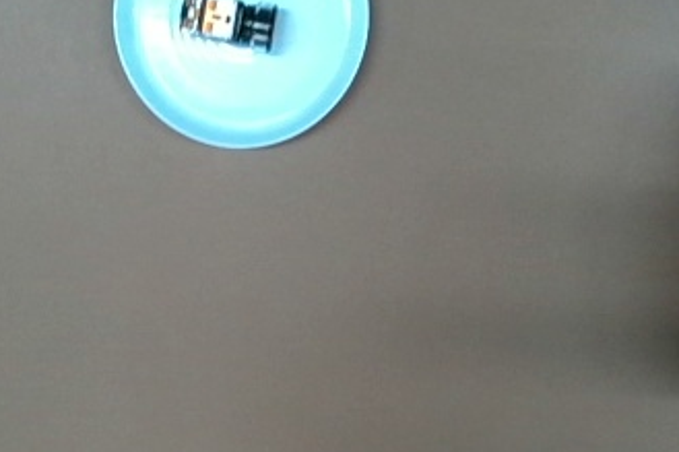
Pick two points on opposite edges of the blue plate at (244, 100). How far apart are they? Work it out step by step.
Physical span ≈ 18.5 cm
Edge pixels: (114, 15), (370, 15)
Apparent span = 370 - 114 = 256 px
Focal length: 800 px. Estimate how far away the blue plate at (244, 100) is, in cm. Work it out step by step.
Depth = focal length × physical span / apparent span = 800 × 18.5 / 256 = 57.8 cm
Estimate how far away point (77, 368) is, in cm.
65.0
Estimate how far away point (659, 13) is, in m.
0.572
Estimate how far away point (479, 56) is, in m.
0.586
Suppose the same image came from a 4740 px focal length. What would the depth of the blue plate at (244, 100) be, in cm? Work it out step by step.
Depth = focal length × physical span / apparent span = 4740 × 18.5 / 256 = 342.5 cm
